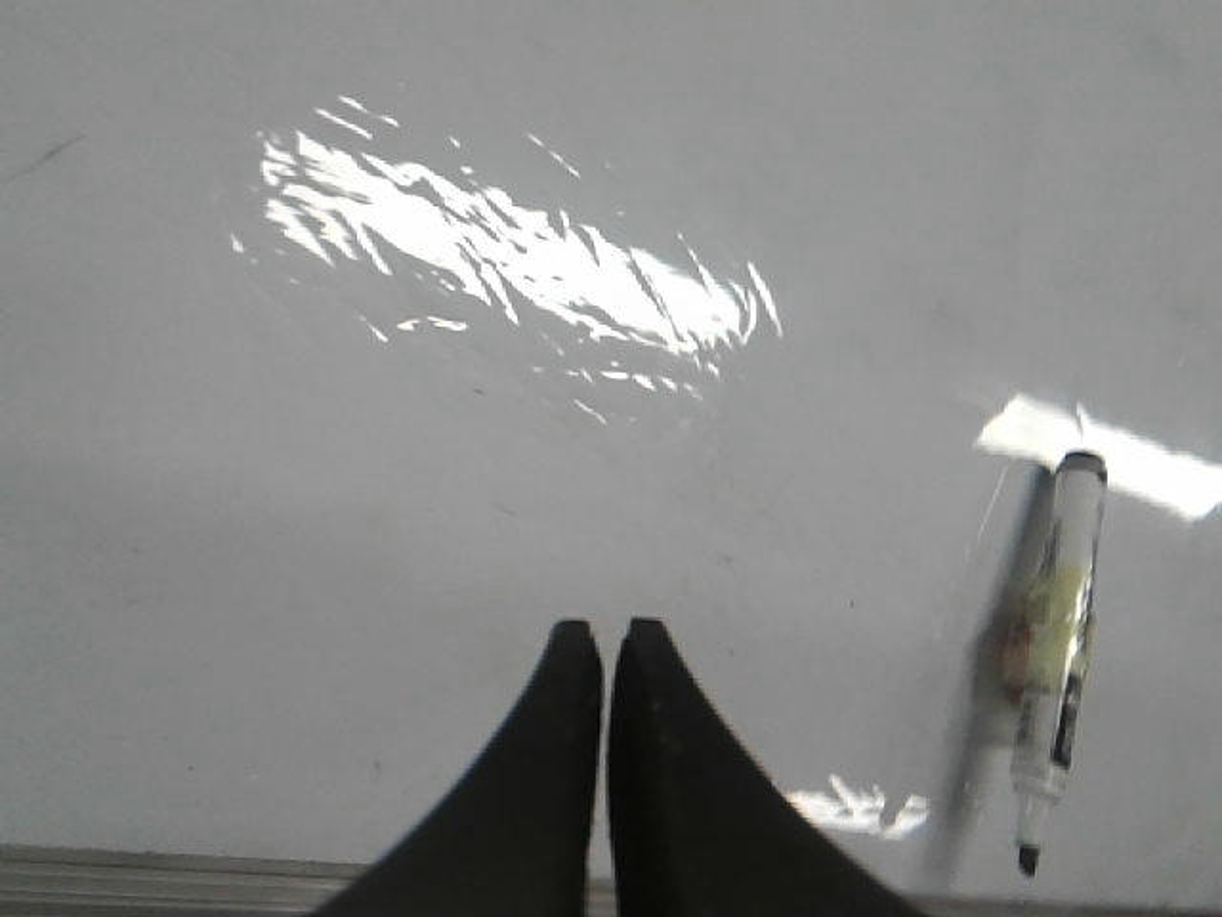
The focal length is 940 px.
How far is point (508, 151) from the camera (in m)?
0.23
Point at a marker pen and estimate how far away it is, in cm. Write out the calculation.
Position in the image: (1054, 625)
Edges: (1031, 874), (1071, 454)
Span in pixels = √((1071 − 1031)² + (874 − 454)²) = 422 px
Real span ≈ 13.0 cm
Distance = focal length × real span ÷ span in pixels = 940 × 13.0 ÷ 422 = 29.0 cm
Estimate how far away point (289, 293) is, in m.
0.20
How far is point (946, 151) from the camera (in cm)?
29.9
